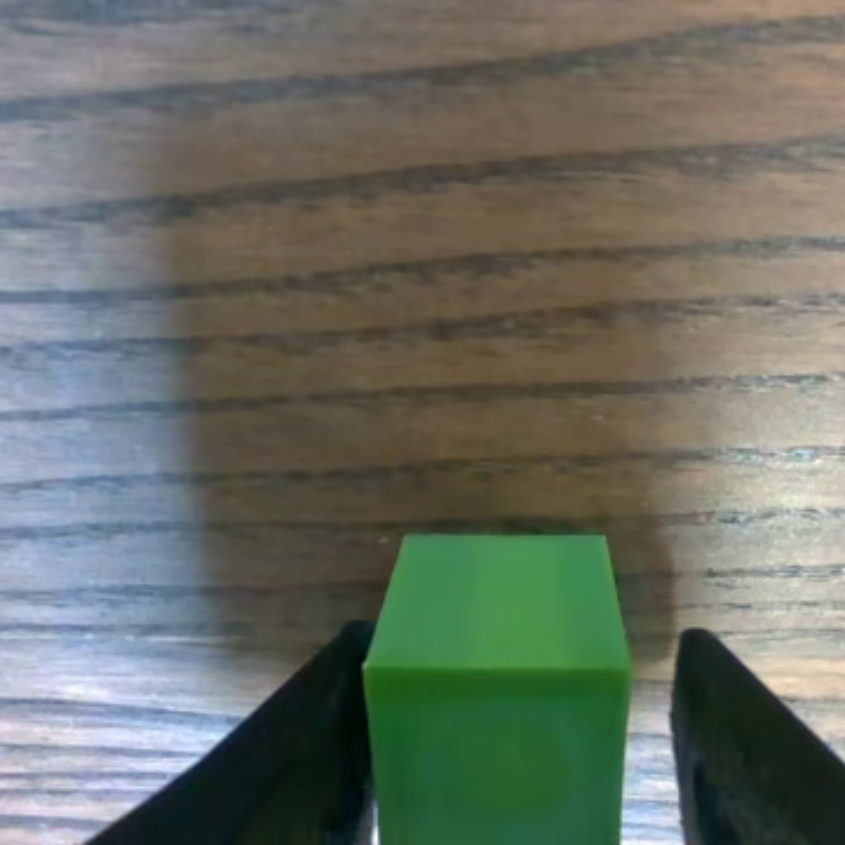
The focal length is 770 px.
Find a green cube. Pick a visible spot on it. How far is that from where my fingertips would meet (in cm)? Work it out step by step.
Where the fingertips would meet: pixel (527, 667), depth: about 9.9 cm
Green cube: pixel (498, 665), depth: about 7.5 cm
Forward = object depth - fingertip depth = 7.5 - 9.9 = -2.4 cm
Right of the fingertips: about -0.3 cm
Down from the fingertips: about -0.7 cm
Total distance = sqrt(forward^2 + right^2 + down^2) = sqrt((-2.4)^2 + (-0.3)^2 + (-0.7)^2) = 2.5 cm
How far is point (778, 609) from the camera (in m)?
0.106
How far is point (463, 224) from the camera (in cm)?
8.9
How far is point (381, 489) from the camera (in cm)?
9.8
